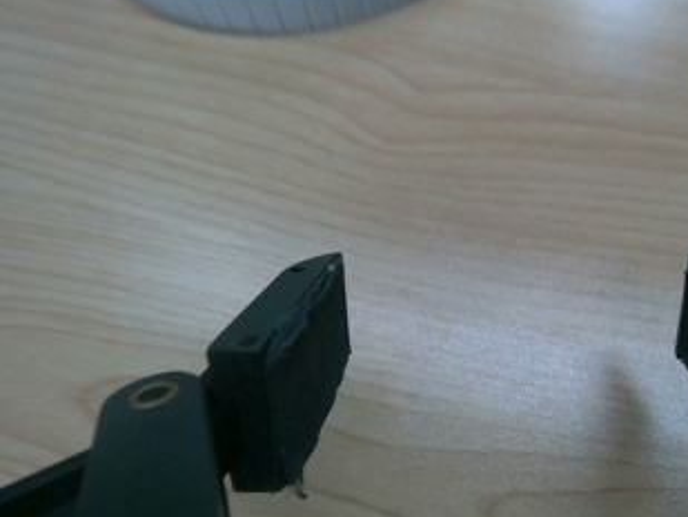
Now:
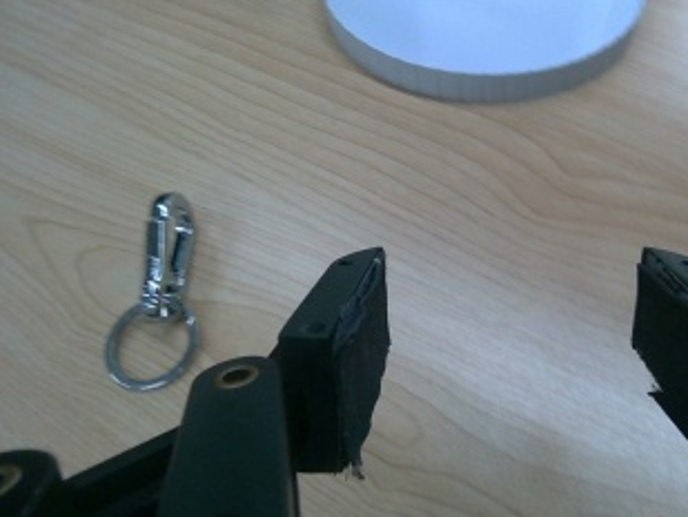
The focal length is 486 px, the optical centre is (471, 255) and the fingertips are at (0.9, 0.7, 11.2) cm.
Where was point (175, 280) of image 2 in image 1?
out of view
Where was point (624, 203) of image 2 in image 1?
[493, 113]
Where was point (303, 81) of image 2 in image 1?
[81, 38]
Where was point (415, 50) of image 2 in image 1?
out of view
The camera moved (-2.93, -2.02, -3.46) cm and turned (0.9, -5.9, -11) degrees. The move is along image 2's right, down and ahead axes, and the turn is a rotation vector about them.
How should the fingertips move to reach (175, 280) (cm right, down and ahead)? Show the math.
Match in image 1: out of view, so can't triangulate
Estimated depth ≈ 16.5 cm
Right of the camera = (x - centre x) × depth / focal length = (175 - 471) × 16.5 / 486 = -10.0 cm
Down from the camera = (y - centre y) × depth / focal length = (280 - 255) × 16.5 / 486 = 0.8 cm
Offset = (right, down, depth) - fingertips = (-10.0, 0.8, 16.5) - (0.9, 0.7, 11.2) = (-10.9, 0.1, 5.3) cm
Would the fingertips close on that exact spot? no
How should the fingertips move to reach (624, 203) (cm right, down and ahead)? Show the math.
Match in image 1: (493, 113)
Lens distortion: small
Corrected for the turn = (493, 113) rotated by (-0.9, 5.9, 11) degrees = (569, 131)
Shift in y = 131 - 203 = -72 px
Pixels from centre = 131 - 255 = -124 px
Depth = (focal length × move down - pixels from centre × move ahead) / shift = (486 × (-2.02) - (-124) × (-3.46)) / (-72) = (-981.72 - 429.04) / (-72) = -1410.76 / (-72) = 19.6 cm
Right of the camera = (x - centre x) × depth / focal length = (624 - 471) × 19.6 / 486 = 6.2 cm
Down from the camera = (y - centre y) × depth / focal length = (203 - 255) × 19.6 / 486 = -2.1 cm
Offset = (right, down, depth) - fingertips = (6.2, -2.1, 19.6) - (0.9, 0.7, 11.2) = (5.3, -2.8, 8.4) cm
Would the fingertips close on that exact spot? no
